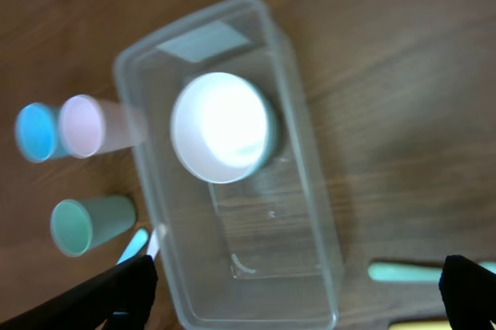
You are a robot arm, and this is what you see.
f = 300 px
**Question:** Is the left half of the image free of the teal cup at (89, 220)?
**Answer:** No

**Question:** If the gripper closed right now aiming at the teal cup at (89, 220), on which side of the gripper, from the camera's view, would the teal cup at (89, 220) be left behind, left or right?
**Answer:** Left

